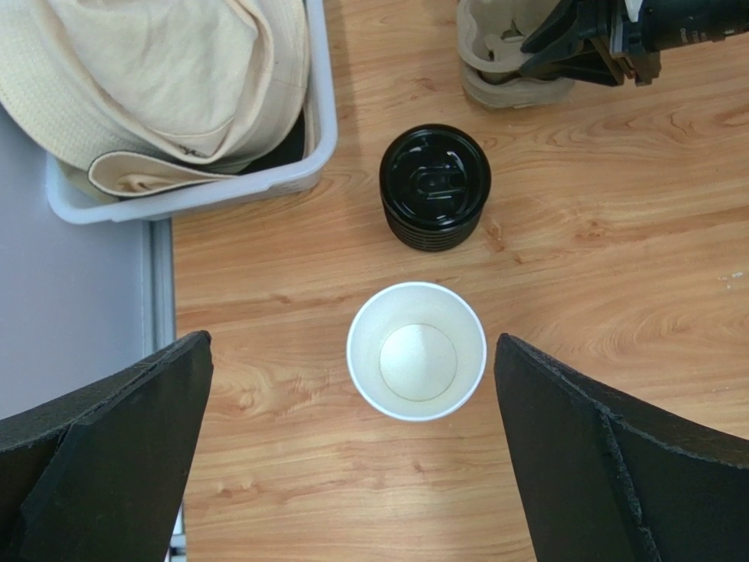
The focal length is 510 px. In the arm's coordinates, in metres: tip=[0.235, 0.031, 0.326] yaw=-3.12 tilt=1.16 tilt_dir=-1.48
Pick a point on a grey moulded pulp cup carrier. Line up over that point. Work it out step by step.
Grey moulded pulp cup carrier: pixel (505, 53)
Where the gripper would land: (403, 398)
Offset right in the image ≈ 0.101 m
Offset up in the image ≈ 0.320 m
Image right, in the arm's axes = (cos(yaw), sin(yaw)) = (cos(-3.12), sin(-3.12)) = (-1.000, -0.022)
Image up, in the arm's axes = (-sin(yaw), cos(yaw)) = (0.022, -1.000)
Move = offset right × image right + offset up × image up = 0.101 × (-1.000, -0.022) + 0.320 × (0.022, -1.000) = (-0.094, -0.322) m
Target = tip + move = (0.235, 0.031) + (-0.094, -0.322) = (0.141, -0.291) m
Length of the move = √((-0.094)² + (-0.322)²) = 0.335 m
Lined up before moving (within 0.02 m)? 0.335 ≥ 0.02, so no
